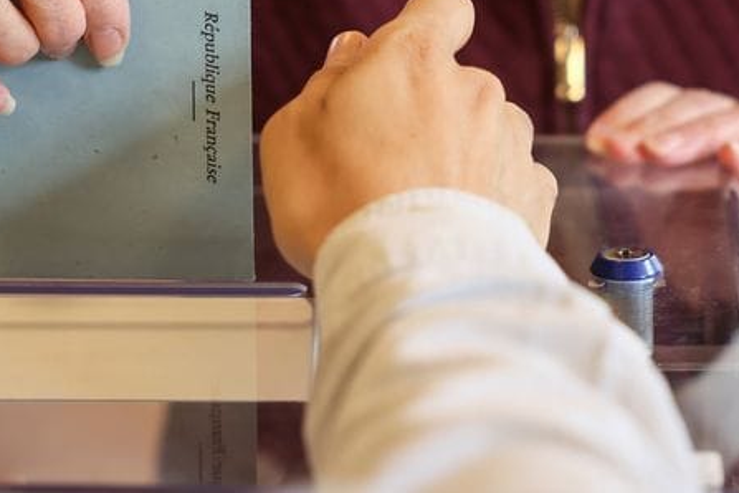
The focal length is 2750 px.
I want to know how far the light blue envelope is from the camera. Roughly is fine. Tell me briefly.

Roughly 94 cm from the viewpoint.

what depth is the ballot box located at [189, 343] at
Roughly is fine. Tell me briefly.

Roughly 92 cm from the viewpoint.

is the metal screw located at [629, 285] closer than 50 cm to the camera

no

How far is the cuff of white sleeve from where the picture was taken? Roughly is fine. Answer in a sentence.

It's roughly 81 cm from the lens.

How far away does the spot at pixel [678, 134] sit from the point where this was shot? Roughly is fine. Tell me briefly.

Roughly 113 cm.

Tell me whether the spot at pixel [235, 273] is closer to the camera than the spot at pixel [576, 316].

no

Does the spot at pixel [123, 86] lie beyond 200 cm of the camera?

no

